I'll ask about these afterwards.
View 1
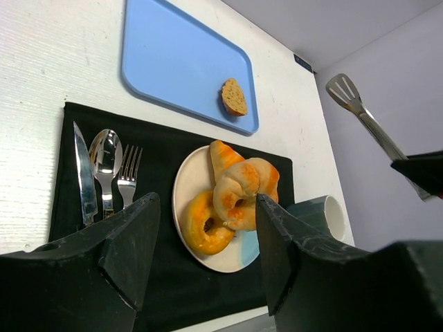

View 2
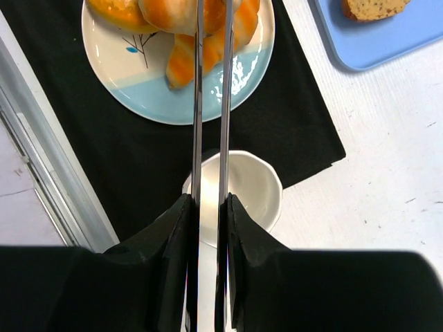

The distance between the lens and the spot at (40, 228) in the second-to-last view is 0.28 m.
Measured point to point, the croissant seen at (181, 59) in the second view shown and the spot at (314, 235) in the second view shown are 0.27 m apart.
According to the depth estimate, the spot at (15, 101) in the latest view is 0.30 m from the camera.
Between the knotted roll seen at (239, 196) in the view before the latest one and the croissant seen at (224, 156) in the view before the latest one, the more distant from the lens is the croissant.
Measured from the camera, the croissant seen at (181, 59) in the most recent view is 0.27 m away.
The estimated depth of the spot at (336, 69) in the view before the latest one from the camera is 0.94 m.
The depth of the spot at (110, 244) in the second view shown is 0.33 m.
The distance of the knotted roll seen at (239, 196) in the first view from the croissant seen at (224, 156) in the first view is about 0.09 m.
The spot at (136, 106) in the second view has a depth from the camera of 0.30 m.
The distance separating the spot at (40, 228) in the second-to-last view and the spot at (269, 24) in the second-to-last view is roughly 0.76 m.
